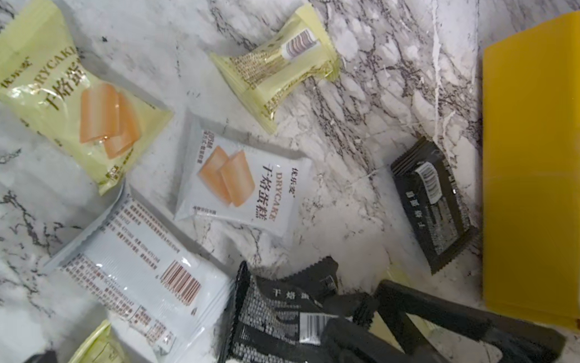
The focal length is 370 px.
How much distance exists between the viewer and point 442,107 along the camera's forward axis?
0.324 meters

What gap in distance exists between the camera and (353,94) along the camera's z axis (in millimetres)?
273

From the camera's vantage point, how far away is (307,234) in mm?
244

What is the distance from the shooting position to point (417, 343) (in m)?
0.215

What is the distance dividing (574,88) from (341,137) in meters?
0.162

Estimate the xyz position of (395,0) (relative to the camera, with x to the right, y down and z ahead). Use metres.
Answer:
(0.080, -0.134, 0.305)

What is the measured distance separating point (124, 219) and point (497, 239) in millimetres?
277

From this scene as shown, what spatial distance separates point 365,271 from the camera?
268 millimetres

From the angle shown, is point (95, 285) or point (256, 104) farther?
point (256, 104)

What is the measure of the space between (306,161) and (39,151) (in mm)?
150

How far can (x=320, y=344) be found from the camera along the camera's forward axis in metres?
0.196

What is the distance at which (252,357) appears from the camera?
19.5cm

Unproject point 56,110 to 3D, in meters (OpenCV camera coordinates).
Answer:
(-0.099, -0.028, 0.144)

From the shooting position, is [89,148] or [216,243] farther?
[216,243]

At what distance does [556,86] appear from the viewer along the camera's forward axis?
298 millimetres

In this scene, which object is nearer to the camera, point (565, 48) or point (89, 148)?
point (89, 148)

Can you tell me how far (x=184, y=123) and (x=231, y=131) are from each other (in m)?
0.029

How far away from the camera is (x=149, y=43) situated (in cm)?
19.4

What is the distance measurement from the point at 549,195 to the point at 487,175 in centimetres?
4.7

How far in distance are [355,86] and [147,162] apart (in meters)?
0.158

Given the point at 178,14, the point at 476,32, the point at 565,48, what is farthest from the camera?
the point at 476,32

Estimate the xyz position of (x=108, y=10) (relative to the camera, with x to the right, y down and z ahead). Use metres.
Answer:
(-0.097, -0.085, 0.182)

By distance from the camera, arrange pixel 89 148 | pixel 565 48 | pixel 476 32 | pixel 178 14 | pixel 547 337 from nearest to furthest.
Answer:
pixel 89 148
pixel 547 337
pixel 178 14
pixel 565 48
pixel 476 32
